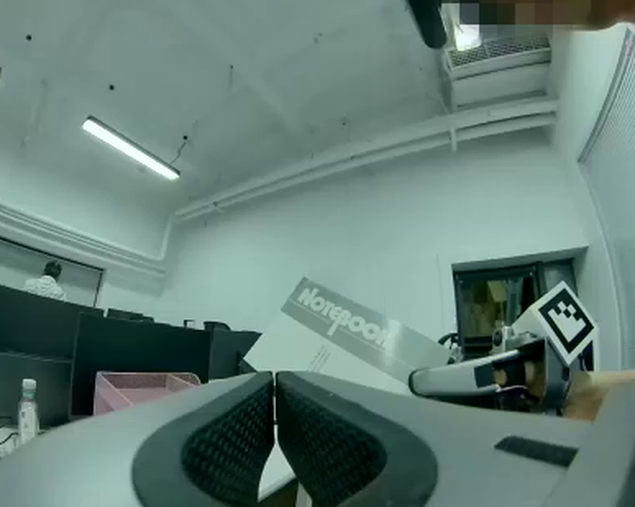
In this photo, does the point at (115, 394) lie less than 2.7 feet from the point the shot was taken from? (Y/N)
Y
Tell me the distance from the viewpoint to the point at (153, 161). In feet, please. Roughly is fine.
It's 7 feet away.
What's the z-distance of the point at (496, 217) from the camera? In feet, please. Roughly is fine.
Depth: 6 feet.
